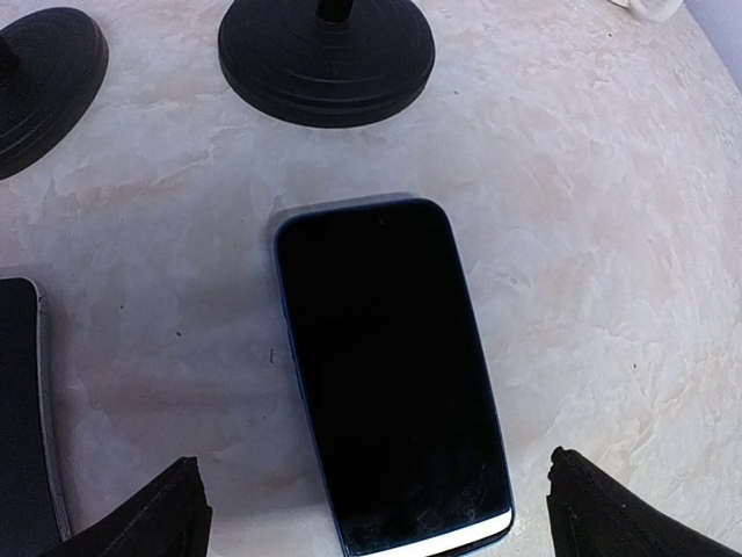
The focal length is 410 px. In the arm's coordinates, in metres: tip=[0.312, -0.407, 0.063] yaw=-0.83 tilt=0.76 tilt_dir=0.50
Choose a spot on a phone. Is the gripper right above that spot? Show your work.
Phone: at (395, 388)
Where the gripper would land: (347, 455)
Error right in the image: about 0.019 m
Error up in the image: about 0.025 m
Image right, in the arm's axes = (cos(yaw), sin(yaw)) = (cos(-0.83), sin(-0.83)) = (0.675, -0.738)
Image up, in the arm's axes = (-sin(yaw), cos(yaw)) = (0.738, 0.675)
Move = error right * image right + error up * image up = 0.019 * (0.675, -0.738) + 0.025 * (0.738, 0.675) = (0.031, 0.003) m
Goal = tip + move = (0.312, -0.407) + (0.031, 0.003) = (0.343, -0.404) m
Length of the move = sqrt(0.031^2 + 0.003^2) = 0.031 m
Lined up (within 0.02 m)? 0.031 >= 0.02, so no
